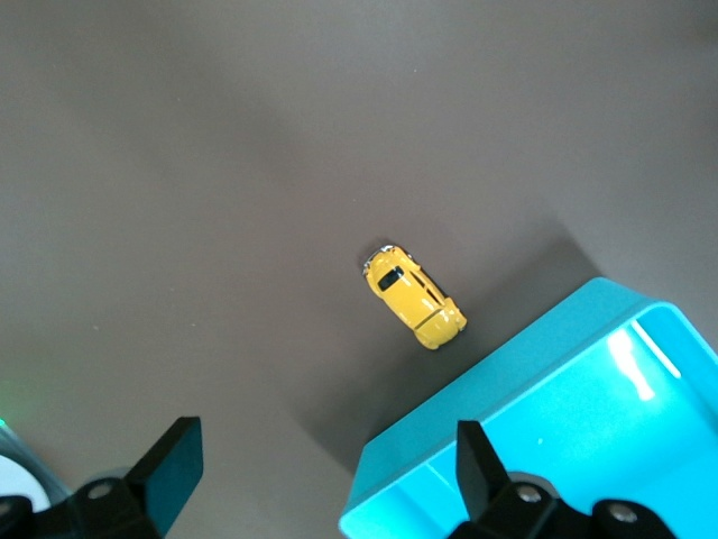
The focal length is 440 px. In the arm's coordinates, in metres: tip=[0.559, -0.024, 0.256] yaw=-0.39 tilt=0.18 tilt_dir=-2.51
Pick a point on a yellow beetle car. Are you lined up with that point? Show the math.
Yellow beetle car: pixel (397, 280)
Spot straight below the gripper: (372, 265)
Error right in the image ≈ 0.023 m
Error up in the image ≈ -0.010 m
Image right, in the arm's axes = (cos(yaw), sin(yaw)) = (cos(-0.39), sin(-0.39)) = (0.925, -0.380)
Image up, in the arm's axes = (-sin(yaw), cos(yaw)) = (0.380, 0.925)
Move = error right * image right + error up * image up = 0.023 * (0.925, -0.380) + (-0.010) * (0.380, 0.925) = (0.017, -0.018) m
Target = tip + move = (0.559, -0.024) + (0.017, -0.018) = (0.576, -0.042) m
Length of the move = sqrt(0.017^2 + (-0.018)^2) = 0.025 m
Lined up (within 0.02 m)? 0.025 >= 0.02, so no
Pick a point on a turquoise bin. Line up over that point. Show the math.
Turquoise bin: pixel (597, 403)
Spot straight below the gripper: (372, 265)
Error right in the image ≈ 0.222 m
Error up in the image ≈ -0.143 m
Image right, in the arm's axes = (cos(yaw), sin(yaw)) = (cos(-0.39), sin(-0.39)) = (0.925, -0.380)
Image up, in the arm's axes = (-sin(yaw), cos(yaw)) = (0.380, 0.925)
Move = error right * image right + error up * image up = 0.222 * (0.925, -0.380) + (-0.143) * (0.380, 0.925) = (0.151, -0.217) m
Target = tip + move = (0.559, -0.024) + (0.151, -0.217) = (0.710, -0.241) m
Length of the move = sqrt(0.151^2 + (-0.217)^2) = 0.264 m
Lined up before the move (within 0.02 m)? 0.264 >= 0.02, so no
